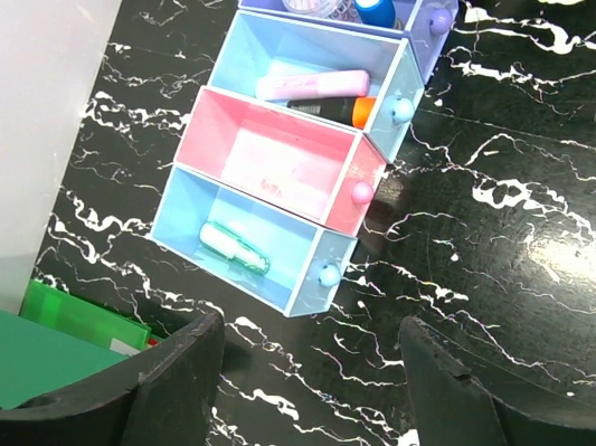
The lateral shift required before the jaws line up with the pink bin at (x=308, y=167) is 0.009 m left.
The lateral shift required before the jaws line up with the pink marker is 0.020 m right.
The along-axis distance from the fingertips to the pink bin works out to 0.267 m.
